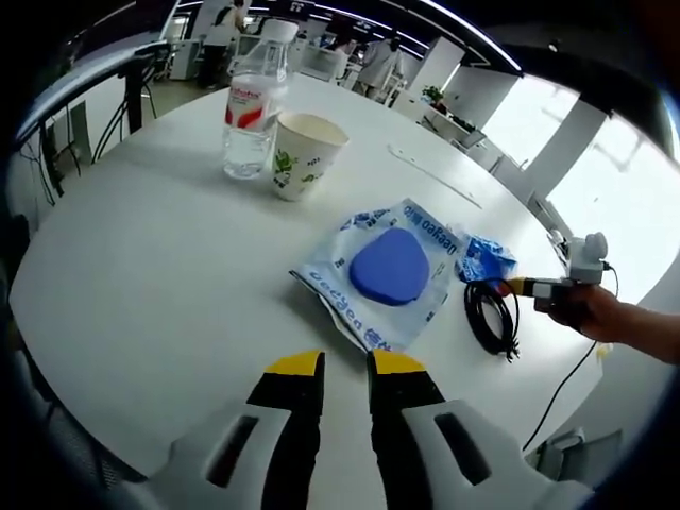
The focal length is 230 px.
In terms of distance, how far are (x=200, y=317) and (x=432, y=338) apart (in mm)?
207

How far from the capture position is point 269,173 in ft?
0.818

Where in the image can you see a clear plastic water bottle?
(251, 111)

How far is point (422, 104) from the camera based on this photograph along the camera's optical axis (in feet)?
8.344

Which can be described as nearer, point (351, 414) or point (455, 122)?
point (351, 414)

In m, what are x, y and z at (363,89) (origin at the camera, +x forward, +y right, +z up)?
(2.251, 0.215, 2.043)

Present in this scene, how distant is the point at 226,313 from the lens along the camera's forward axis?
0.141m

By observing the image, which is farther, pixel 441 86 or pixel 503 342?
pixel 441 86

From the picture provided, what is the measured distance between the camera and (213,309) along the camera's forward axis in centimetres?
13.8

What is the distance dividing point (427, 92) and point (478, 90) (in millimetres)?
2170

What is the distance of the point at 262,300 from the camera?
16.0cm

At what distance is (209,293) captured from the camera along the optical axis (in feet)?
0.471

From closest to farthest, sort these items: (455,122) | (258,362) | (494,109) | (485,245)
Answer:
1. (258,362)
2. (485,245)
3. (455,122)
4. (494,109)

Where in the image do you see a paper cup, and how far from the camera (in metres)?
[304, 155], 0.188 metres

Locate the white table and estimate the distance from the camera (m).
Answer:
(159, 266), 0.134 m

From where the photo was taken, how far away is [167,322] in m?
0.115

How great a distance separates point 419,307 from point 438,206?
239 millimetres

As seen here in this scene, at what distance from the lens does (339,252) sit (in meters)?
0.212

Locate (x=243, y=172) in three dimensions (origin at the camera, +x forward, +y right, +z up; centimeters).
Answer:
(22.0, -11.5, 9.0)

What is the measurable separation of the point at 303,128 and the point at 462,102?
19.429 ft

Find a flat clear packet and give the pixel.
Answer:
(332, 270)

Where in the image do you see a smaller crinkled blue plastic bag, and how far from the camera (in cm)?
(486,256), 30.6 cm

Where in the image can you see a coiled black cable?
[491,316]
